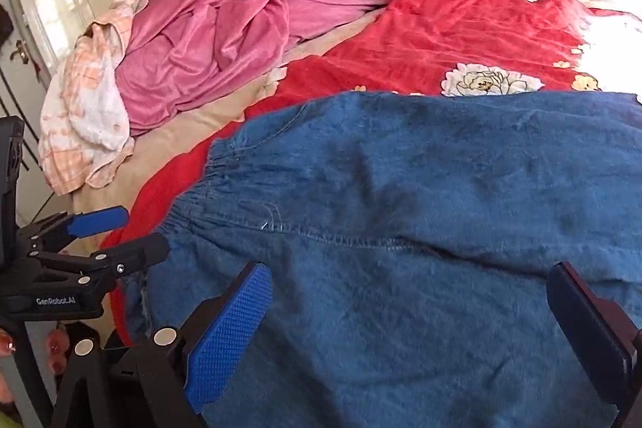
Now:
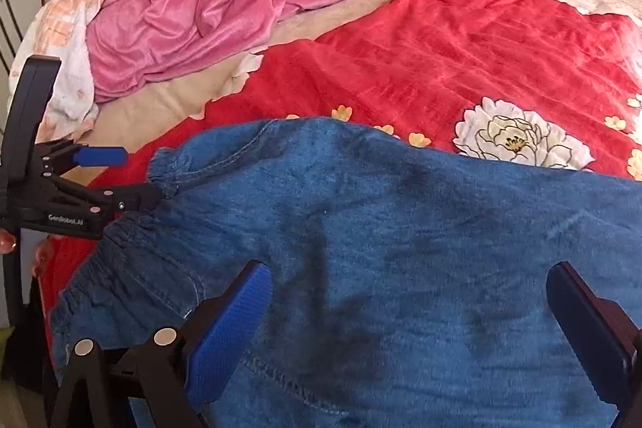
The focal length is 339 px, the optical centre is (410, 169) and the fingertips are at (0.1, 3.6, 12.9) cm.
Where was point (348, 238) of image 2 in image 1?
[380, 154]
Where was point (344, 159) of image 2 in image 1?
[367, 113]
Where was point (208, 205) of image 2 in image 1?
[272, 155]
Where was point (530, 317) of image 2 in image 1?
[517, 173]
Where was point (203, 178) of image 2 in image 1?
[262, 144]
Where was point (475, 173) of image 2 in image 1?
[460, 100]
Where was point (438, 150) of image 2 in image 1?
[432, 96]
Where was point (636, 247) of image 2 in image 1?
[584, 123]
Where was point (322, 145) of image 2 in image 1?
[350, 107]
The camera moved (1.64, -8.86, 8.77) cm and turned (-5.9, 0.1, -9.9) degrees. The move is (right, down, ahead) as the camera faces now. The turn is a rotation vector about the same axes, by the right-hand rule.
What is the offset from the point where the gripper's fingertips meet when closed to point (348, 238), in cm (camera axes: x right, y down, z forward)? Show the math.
In image 1: (380, 154)
Lens distortion: small
With the camera's turn undone = (380, 154) rotated by (5.9, -0.1, 9.9) degrees = (385, 114)
Disparity in y = 114 - 238 = -124 px
Pixels from centre = 114 - 169 = -55 px
Depth = (focal length * move down - pixels from centre * move ahead) / disparity = (339 * (-8.86) - (-55) * 8.77) / (-124) = (-3003.54 - (-482.35)) / (-124) = -2521.19 / (-124) = 20.3 cm
Right of the camera = (x - centre x) * depth / focal length = (348 - 410) * 20.3 / 339 = -3.7 cm
Down from the camera = (y - centre y) * depth / focal length = (238 - 169) * 20.3 / 339 = 4.1 cm
Offset = (right, down, depth) - fingertips = (-3.7, 4.1, 20.3) - (0.1, 3.6, 12.9) = (-3.8, 0.5, 7.4) cm
Between the fingers? no
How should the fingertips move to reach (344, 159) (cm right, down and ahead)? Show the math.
In image 1: (367, 113)
Lens distortion: small
With the camera's turn undone = (367, 113) rotated by (5.9, -0.1, 9.9) degrees = (379, 70)
Disparity in y = 70 - 159 = -89 px
Pixels from centre = 70 - 169 = -99 px
Depth = (focal length * move down - pixels from centre * move ahead) / disparity = (339 * (-8.86) - (-99) * 8.77) / (-89) = (-3003.54 - (-868.23)) / (-89) = -2135.31 / (-89) = 24.0 cm
Right of the camera = (x - centre x) * depth / focal length = (344 - 410) * 24.0 / 339 = -4.7 cm
Down from the camera = (y - centre y) * depth / focal length = (159 - 169) * 24.0 / 339 = -0.7 cm
Offset = (right, down, depth) - fingertips = (-4.7, -0.7, 24.0) - (0.1, 3.6, 12.9) = (-4.8, -4.3, 11.1) cm
Between the fingers? no
